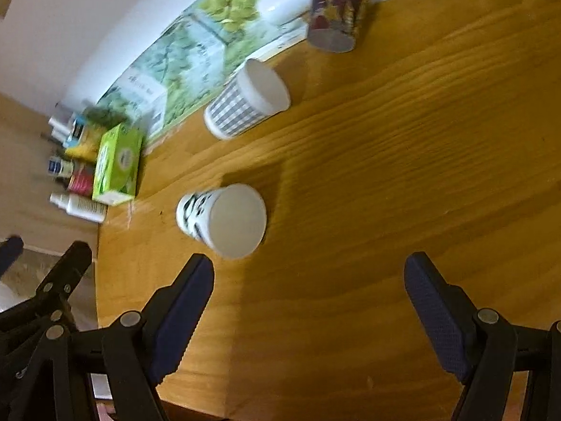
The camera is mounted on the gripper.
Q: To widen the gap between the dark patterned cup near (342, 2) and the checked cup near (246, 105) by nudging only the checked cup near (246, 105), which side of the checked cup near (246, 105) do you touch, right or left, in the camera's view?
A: right
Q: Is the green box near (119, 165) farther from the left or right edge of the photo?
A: right
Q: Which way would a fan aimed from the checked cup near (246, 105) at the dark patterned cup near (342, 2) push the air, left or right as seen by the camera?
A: right
